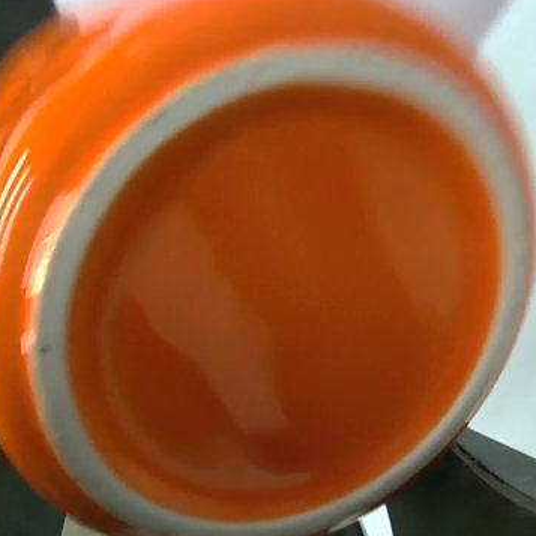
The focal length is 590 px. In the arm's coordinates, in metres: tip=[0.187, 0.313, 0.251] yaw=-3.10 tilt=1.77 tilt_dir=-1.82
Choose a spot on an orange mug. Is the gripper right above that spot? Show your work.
Orange mug: pixel (251, 228)
Spot straight below the gripper: right of the image
Gap right in the image ≈ 0.053 m, ignoring height (the point only appears left of the landing spot because of the viewpoint)
Gap up in the image ≈ -0.047 m
Image right, in the arm's axes = (cos(yaw), sin(yaw)) = (cos(-3.10), sin(-3.10)) = (-0.999, -0.042)
Image up, in the arm's axes = (-sin(yaw), cos(yaw)) = (0.042, -0.999)
Move = gap right × image right + gap up × image up = 0.053 × (-0.999, -0.042) + (-0.047) × (0.042, -0.999) = (-0.055, 0.045) m
Target = tip + move = (0.187, 0.313) + (-0.055, 0.045) = (0.132, 0.358) m
Length of the move = √((-0.055)² + 0.045²) = 0.071 m
Lined up (within 0.02 m)? 0.071 ≥ 0.02, so no
